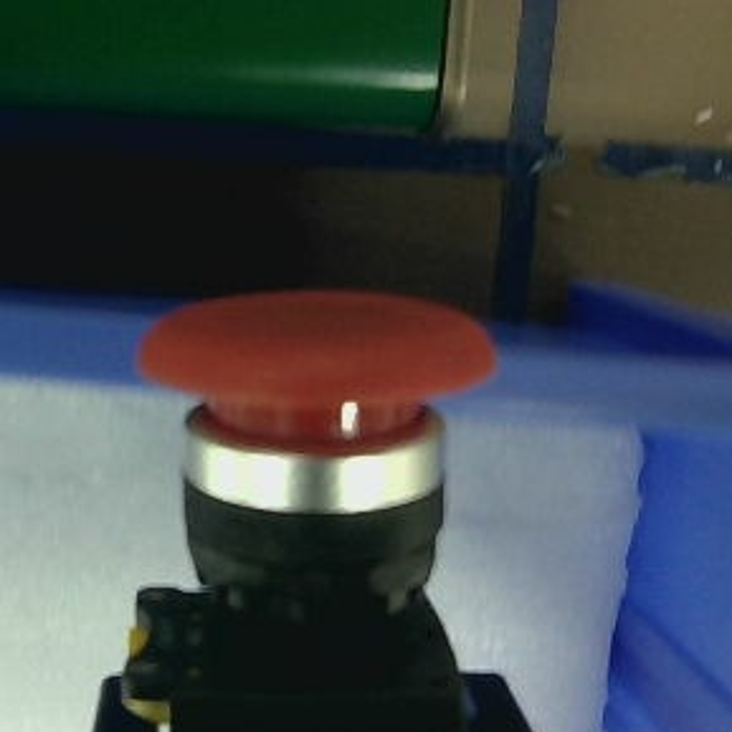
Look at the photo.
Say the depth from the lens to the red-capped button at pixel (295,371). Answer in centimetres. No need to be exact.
12 centimetres from the camera.
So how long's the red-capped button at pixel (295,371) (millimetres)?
41 millimetres end to end.
